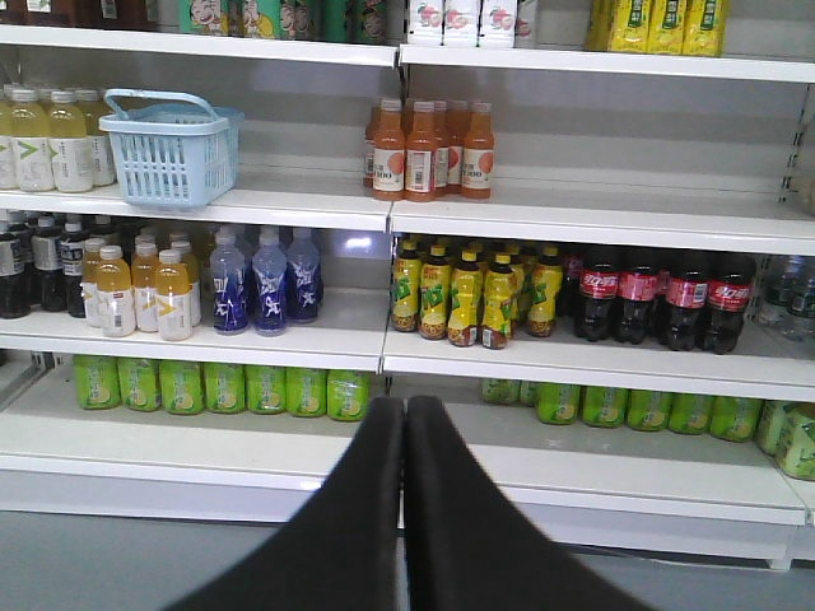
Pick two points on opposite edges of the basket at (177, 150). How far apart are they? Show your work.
Physical size ≈ 24.5 cm
Edges: (111, 144), (237, 156)
Size in pixels = √((237 - 111)² + (156 - 144)²) = 127 px
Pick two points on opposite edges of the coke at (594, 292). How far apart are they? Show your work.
Physical size ≈ 7.4 cm
Edges: (580, 290), (615, 295)
Size in pixels = √((615 - 580)² + (295 - 290)²) = 35 px
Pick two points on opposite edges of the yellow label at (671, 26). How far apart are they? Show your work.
Physical size ≈ 5.8 cm
Edges: (650, 25), (683, 28)
Size in pixels = √((683 - 650)² + (28 - 25)²) = 33 px
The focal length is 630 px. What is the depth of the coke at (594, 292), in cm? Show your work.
Depth = focal length · physical size / size in pixels = 630 · 7.4 / 35 = 133.2 cm
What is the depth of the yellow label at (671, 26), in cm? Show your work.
Depth = focal length · physical size / size in pixels = 630 · 5.8 / 33 = 110.7 cm
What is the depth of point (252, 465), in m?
1.348
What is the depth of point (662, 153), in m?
1.450
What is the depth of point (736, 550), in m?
1.339
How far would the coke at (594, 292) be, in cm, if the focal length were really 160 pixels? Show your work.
Depth = focal length · physical size / size in pixels = 160 · 7.4 / 35 = 33.8 cm
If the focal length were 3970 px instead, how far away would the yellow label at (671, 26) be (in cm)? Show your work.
Depth = focal length · physical size / size in pixels = 3970 · 5.8 / 33 = 697.8 cm
